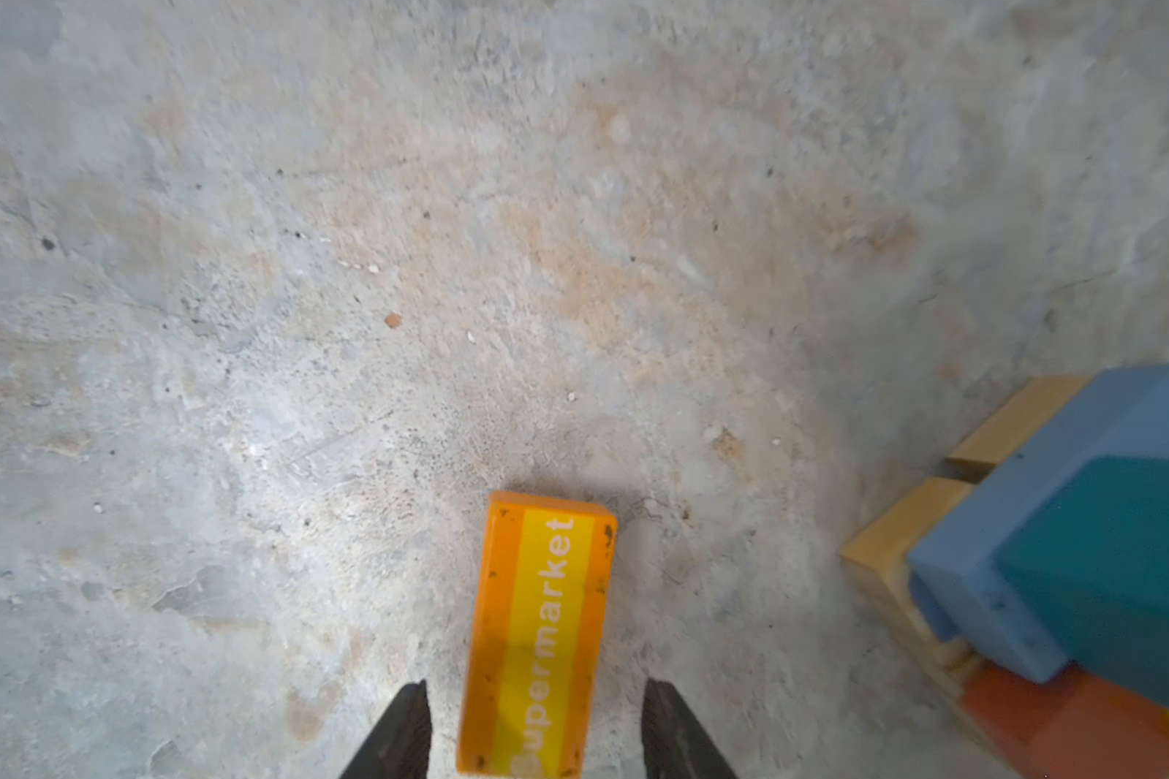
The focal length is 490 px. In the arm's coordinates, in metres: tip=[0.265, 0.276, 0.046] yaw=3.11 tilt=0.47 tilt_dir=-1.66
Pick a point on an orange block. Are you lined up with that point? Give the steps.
Orange block: at (541, 636)
Spot straight below the gripper: (526, 686)
Gap right in the picture ≈ 0.003 m
Gap up in the picture ≈ 0.010 m
Picture right, in the arm's axes = (cos(yaw), sin(yaw)) = (cos(3.11), sin(3.11)) = (-1.000, 0.032)
Picture up, in the arm's axes = (-sin(yaw), cos(yaw)) = (-0.032, -1.000)
Move = gap right × picture right + gap up × picture up = 0.003 × (-1.000, 0.032) + 0.010 × (-0.032, -1.000) = (-0.003, -0.010) m
Goal = tip + move = (0.265, 0.276) + (-0.003, -0.010) = (0.262, 0.266) m
Length of the move = √((-0.003)² + (-0.010)²) = 0.010 m
Lined up (within 0.02 m)? 0.010 < 0.02, so yes
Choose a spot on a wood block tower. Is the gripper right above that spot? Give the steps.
Wood block tower: at (1102, 567)
Spot straight below the gripper: (526, 686)
Gap right in the picture ≈ 0.099 m
Gap up in the picture ≈ 0.028 m
Picture right, in the arm's axes = (cos(yaw), sin(yaw)) = (cos(3.11), sin(3.11)) = (-1.000, 0.032)
Picture up, in the arm's axes = (-sin(yaw), cos(yaw)) = (-0.032, -1.000)
Move = gap right × picture right + gap up × picture up = 0.099 × (-1.000, 0.032) + 0.028 × (-0.032, -1.000) = (-0.100, -0.025) m
Goal = tip + move = (0.265, 0.276) + (-0.100, -0.025) = (0.165, 0.251) m
Length of the move = √((-0.100)² + (-0.025)²) = 0.103 m
Lined up (within 0.02 m)? 0.103 ≥ 0.02, so no
